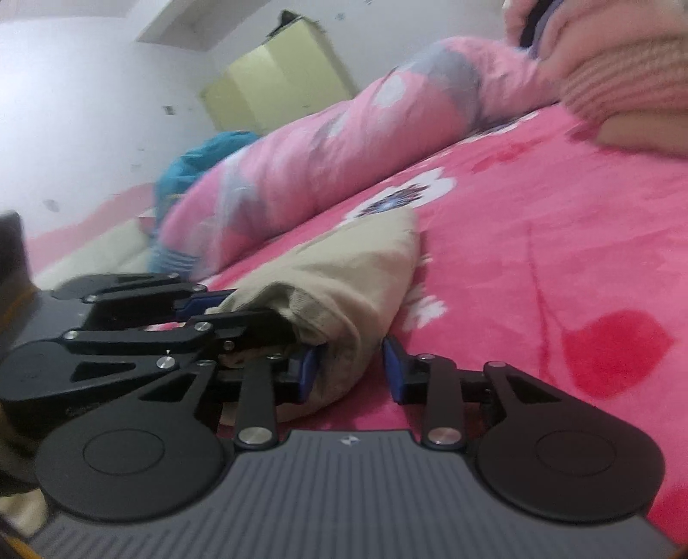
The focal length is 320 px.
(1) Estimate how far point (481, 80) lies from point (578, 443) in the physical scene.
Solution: 88.8 cm
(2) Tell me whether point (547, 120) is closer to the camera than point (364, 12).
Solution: Yes
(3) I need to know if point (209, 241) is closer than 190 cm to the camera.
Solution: Yes
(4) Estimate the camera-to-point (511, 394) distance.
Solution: 6.8 cm
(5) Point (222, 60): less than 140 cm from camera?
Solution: No
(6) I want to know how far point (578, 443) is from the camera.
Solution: 4.6 cm
